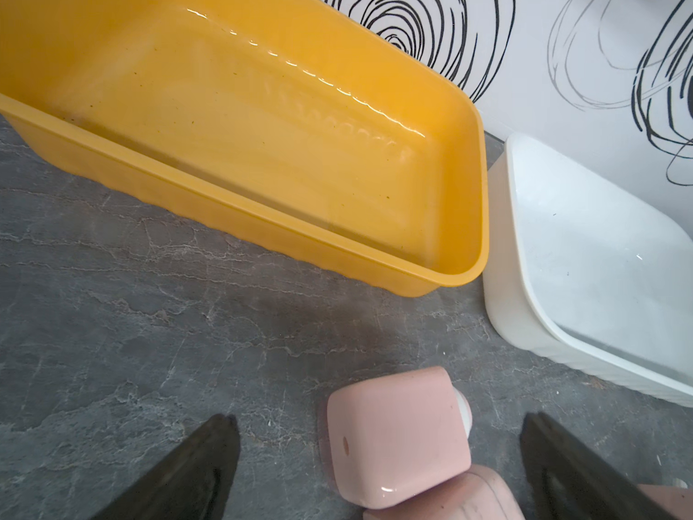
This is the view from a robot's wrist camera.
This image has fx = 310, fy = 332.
how far do the fingers have to go forward to get to the pink pencil sharpener at [393, 449]
Answer in millimetres. Return JSON. Answer: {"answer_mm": 31}
How far is the pink pencil sharpener at [393, 449] laterally from where the fingertips are? Answer in millimetres. Return JSON. Count right as positive. Answer: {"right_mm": 8}
Which way, up or down in the wrist camera picture, should the jaws move so they point straight at the pink pencil sharpener at [393, 449]? Return JSON. Answer: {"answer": "down"}
